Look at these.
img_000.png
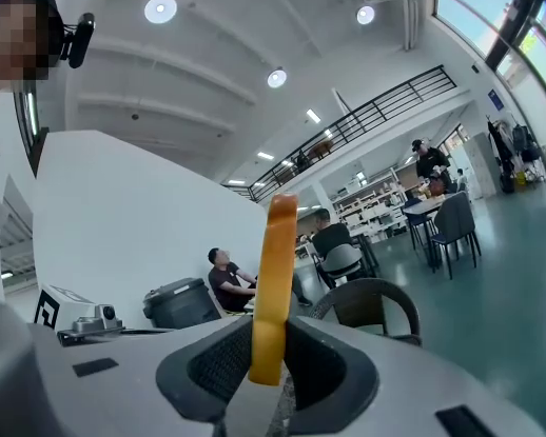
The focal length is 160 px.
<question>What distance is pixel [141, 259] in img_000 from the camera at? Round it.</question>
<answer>~5 feet</answer>
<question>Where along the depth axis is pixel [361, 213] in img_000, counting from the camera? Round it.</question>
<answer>~14 feet</answer>
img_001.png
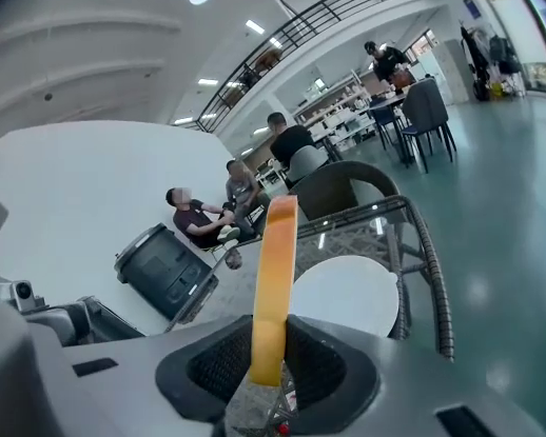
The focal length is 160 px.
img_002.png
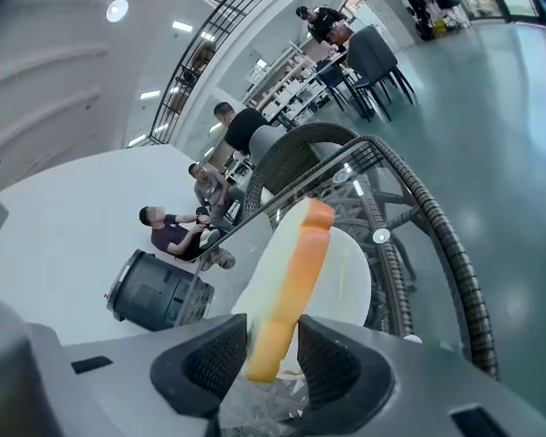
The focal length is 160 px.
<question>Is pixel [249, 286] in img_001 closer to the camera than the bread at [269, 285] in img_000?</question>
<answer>no</answer>
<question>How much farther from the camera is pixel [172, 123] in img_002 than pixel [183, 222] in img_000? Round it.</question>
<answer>6 feet</answer>
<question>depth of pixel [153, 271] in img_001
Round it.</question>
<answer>~3 feet</answer>
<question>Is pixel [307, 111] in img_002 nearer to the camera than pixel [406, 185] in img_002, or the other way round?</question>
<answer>pixel [406, 185] in img_002</answer>
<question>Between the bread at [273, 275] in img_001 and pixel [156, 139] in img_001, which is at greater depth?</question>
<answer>pixel [156, 139] in img_001</answer>
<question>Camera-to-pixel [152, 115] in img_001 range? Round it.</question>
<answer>~14 feet</answer>
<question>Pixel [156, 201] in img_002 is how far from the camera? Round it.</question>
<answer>~7 feet</answer>
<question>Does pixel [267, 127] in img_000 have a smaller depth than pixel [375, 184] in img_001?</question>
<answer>no</answer>
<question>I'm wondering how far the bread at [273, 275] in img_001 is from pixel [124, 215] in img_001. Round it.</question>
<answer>~7 feet</answer>
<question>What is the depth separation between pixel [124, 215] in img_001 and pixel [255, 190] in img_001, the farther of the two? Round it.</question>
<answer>~3 feet</answer>
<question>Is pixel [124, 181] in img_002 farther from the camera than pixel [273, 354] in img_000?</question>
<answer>yes</answer>
